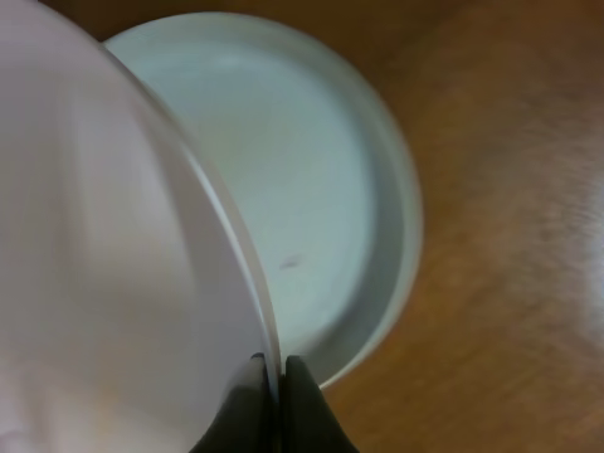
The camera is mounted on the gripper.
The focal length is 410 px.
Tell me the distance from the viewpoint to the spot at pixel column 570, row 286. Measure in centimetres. 19.9
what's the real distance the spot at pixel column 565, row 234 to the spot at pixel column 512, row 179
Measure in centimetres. 3.5
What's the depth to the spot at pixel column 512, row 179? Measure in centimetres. 19.4
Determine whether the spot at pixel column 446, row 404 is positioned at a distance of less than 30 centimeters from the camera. yes
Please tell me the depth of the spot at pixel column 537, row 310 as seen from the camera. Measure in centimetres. 20.2
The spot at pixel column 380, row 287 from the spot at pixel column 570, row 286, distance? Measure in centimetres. 8.7
